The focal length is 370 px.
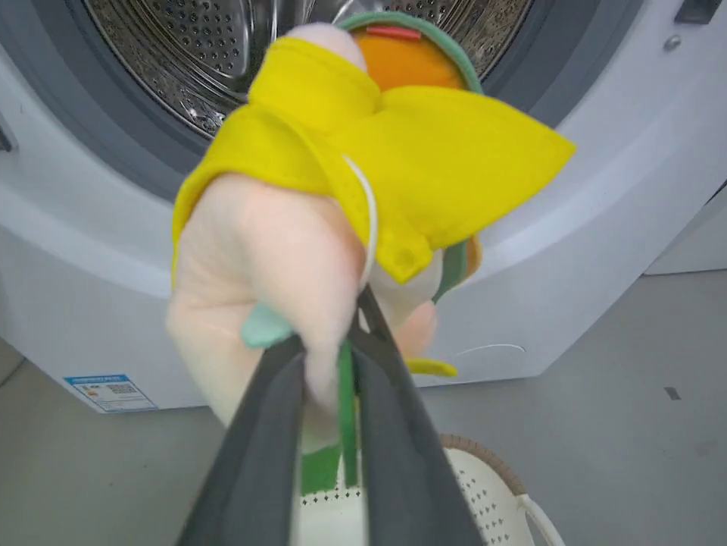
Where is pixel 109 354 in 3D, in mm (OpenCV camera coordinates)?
(-254, 82, 352)

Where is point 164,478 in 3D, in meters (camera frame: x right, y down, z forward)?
(-0.249, 0.258, 0.447)

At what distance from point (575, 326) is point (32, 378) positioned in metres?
0.743

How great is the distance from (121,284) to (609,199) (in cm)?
38.1

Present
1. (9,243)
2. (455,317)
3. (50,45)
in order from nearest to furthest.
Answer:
(50,45)
(9,243)
(455,317)

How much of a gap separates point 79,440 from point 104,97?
0.474 meters

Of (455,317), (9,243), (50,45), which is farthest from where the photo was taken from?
(455,317)

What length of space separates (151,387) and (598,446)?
58.5 centimetres

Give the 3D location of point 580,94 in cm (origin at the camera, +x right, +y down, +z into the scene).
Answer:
(13.5, -11.2, 23.4)

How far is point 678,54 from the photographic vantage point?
223 mm

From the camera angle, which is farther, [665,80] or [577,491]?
[577,491]

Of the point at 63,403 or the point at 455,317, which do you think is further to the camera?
the point at 63,403

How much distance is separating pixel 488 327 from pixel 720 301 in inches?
23.46

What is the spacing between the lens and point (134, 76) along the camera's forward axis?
0.257m

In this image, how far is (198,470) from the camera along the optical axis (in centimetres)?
45.7

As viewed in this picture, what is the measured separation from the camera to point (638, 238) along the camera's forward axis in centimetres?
32.4

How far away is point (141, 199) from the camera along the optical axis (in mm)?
247

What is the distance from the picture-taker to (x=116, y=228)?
26.0 cm

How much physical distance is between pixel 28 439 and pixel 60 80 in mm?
518

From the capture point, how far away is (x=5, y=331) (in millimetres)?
301

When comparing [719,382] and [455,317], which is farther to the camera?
[719,382]

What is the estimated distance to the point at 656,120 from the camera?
0.842 ft

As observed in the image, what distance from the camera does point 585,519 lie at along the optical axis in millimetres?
461
